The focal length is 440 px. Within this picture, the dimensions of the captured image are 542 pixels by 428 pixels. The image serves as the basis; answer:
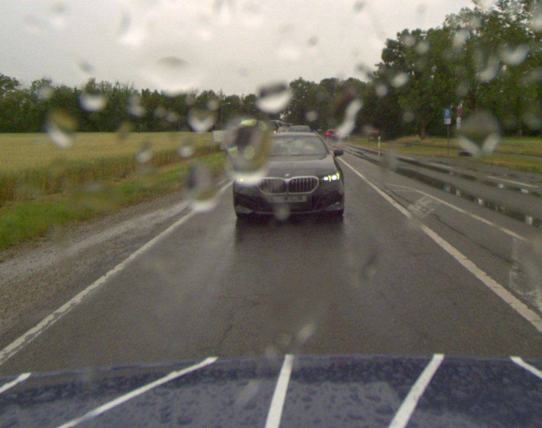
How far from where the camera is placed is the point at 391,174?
15.7 m

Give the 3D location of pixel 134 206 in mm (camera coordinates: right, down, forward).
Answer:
(-2968, -233, 9969)

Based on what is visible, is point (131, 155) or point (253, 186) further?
point (131, 155)

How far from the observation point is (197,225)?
7994 mm

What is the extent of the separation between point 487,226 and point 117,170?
47.1 ft

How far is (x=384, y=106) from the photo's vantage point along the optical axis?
62007mm

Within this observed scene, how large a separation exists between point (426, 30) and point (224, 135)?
28293mm

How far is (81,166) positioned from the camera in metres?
15.1

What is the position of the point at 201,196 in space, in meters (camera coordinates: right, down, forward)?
(-1.77, -0.50, 11.63)

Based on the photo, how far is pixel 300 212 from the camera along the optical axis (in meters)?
6.92

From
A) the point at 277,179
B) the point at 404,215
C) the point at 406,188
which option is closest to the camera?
the point at 277,179

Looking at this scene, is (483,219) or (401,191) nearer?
(483,219)

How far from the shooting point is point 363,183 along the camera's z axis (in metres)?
13.1

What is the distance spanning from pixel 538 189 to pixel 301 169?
914 cm

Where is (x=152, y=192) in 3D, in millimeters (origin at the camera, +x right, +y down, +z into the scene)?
(-2927, -582, 11270)

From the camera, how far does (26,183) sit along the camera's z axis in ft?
40.3

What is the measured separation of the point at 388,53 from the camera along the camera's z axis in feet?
160

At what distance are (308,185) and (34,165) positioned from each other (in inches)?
432

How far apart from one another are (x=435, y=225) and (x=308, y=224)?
6.90 ft

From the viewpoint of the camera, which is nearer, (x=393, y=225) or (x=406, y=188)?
(x=393, y=225)

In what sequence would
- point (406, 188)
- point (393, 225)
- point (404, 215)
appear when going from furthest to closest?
point (406, 188) > point (404, 215) > point (393, 225)

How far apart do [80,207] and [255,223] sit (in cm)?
385

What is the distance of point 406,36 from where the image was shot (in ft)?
160
